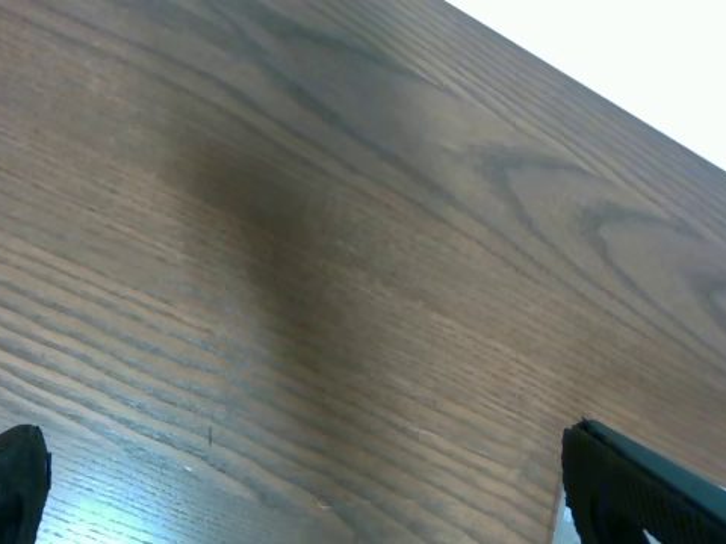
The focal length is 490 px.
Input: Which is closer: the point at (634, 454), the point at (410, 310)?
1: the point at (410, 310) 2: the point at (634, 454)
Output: 2
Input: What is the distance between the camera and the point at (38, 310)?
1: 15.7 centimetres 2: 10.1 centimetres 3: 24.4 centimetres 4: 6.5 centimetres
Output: 3
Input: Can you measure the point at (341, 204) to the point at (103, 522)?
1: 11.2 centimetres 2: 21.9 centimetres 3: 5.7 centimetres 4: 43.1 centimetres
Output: 2
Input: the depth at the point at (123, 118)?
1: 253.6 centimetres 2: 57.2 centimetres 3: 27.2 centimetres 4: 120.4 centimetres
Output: 3
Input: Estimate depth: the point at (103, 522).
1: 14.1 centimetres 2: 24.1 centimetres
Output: 2
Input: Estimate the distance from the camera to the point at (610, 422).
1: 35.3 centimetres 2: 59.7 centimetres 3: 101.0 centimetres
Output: 1
